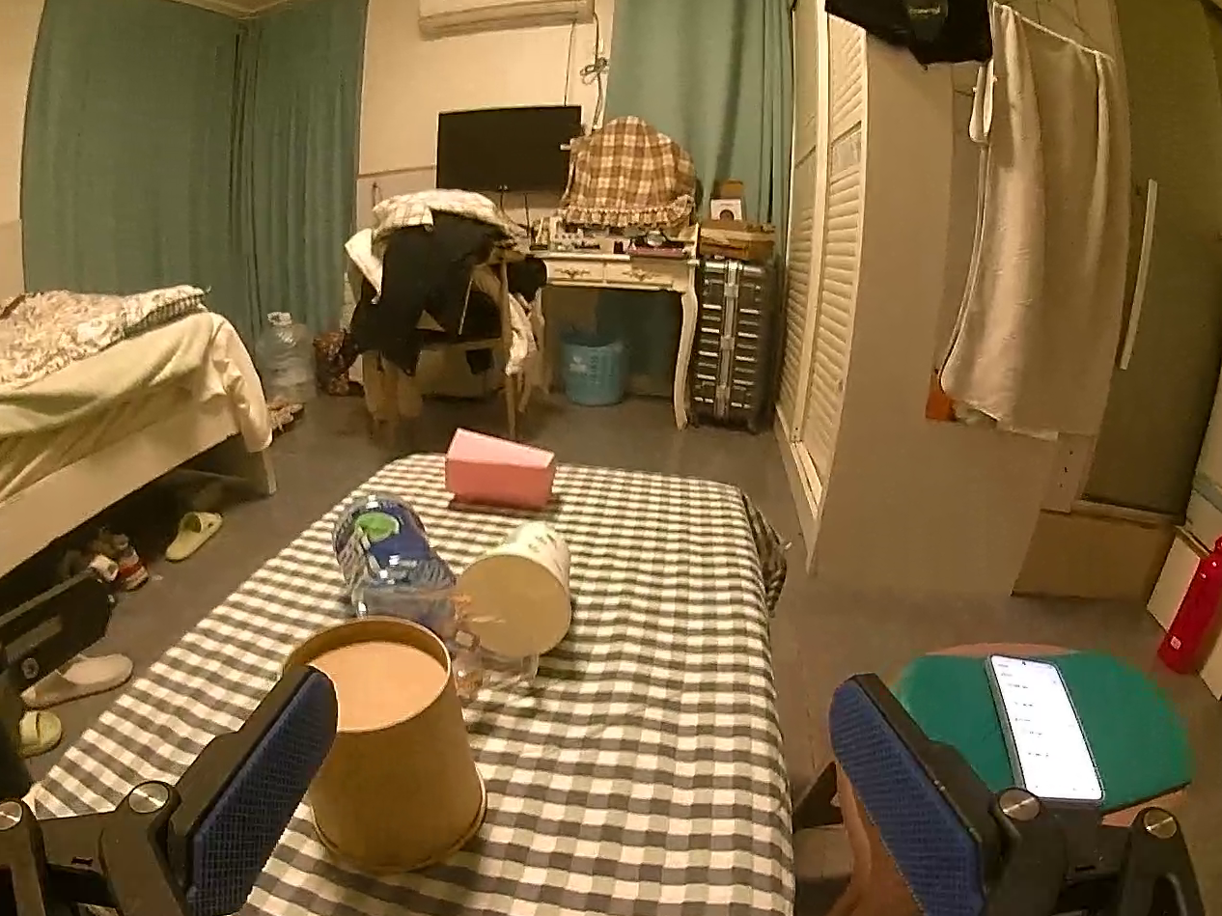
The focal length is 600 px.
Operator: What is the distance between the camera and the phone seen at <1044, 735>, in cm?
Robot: Roughly 30.9 cm.
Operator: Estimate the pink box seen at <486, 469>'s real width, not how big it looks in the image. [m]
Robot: Roughly 0.061 m.
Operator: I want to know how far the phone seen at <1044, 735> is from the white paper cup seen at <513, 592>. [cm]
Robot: Roughly 39.3 cm.
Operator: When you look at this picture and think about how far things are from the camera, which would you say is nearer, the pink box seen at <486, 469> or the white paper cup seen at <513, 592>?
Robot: The white paper cup.
